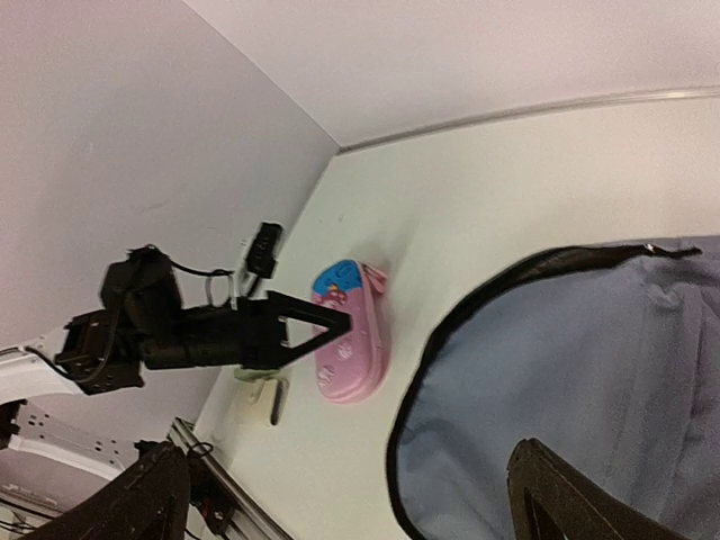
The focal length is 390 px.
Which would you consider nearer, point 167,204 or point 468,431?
point 468,431

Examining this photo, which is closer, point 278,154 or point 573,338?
point 573,338

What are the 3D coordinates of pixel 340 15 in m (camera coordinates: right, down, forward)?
(-0.021, -0.440, 0.569)

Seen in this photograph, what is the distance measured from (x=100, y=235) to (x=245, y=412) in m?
0.410

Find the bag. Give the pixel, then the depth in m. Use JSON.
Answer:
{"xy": [585, 383], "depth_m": 0.252}

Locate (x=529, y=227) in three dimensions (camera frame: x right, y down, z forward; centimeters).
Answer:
(22.2, -5.4, 45.0)

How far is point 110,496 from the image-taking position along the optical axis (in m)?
0.062

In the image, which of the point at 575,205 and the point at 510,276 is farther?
the point at 575,205

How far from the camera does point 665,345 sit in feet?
0.703

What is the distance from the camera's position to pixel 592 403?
0.240 meters

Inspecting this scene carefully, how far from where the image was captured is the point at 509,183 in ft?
1.661

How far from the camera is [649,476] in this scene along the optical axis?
168 mm

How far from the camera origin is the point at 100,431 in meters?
0.613

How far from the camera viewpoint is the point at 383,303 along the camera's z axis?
55.4cm

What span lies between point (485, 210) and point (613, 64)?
12.07 inches

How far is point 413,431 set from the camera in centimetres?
30.5

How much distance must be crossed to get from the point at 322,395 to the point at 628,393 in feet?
1.332

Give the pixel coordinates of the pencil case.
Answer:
(354, 333)

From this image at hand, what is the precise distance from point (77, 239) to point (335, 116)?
23.96 inches
